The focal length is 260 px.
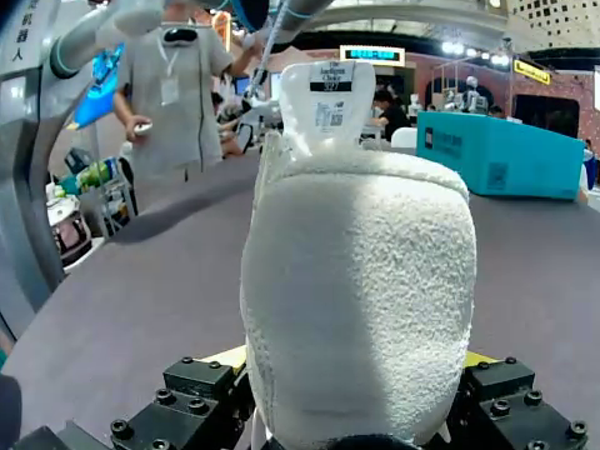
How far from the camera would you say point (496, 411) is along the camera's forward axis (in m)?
0.043

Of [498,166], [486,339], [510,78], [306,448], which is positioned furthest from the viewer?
[510,78]

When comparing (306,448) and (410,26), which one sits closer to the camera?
(306,448)

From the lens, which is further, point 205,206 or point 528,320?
point 205,206

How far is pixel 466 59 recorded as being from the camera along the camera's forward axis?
4.692 metres

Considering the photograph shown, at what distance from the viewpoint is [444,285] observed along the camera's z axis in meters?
0.060

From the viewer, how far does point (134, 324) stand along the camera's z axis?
0.182m

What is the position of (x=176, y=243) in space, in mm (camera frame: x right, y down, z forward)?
(-164, 20, 321)

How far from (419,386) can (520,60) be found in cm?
667.9

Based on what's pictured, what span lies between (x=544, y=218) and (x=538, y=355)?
0.993 ft

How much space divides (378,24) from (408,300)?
746.8cm

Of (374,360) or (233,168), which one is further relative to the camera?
(233,168)

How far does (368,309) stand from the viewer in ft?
0.197

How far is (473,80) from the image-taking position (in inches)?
132.43

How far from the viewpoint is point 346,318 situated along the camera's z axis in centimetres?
6.0

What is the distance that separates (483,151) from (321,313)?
437 mm

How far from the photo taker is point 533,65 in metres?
3.214

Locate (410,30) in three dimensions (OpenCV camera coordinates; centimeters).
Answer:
(246.9, -510.9, 495.9)

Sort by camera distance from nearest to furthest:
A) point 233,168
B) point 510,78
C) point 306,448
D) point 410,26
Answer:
1. point 306,448
2. point 233,168
3. point 510,78
4. point 410,26

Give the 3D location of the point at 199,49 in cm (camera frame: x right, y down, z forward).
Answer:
(-41.7, -66.8, 79.2)

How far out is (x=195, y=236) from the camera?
33.0 cm

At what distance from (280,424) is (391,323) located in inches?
1.79

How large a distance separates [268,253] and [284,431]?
0.053 metres
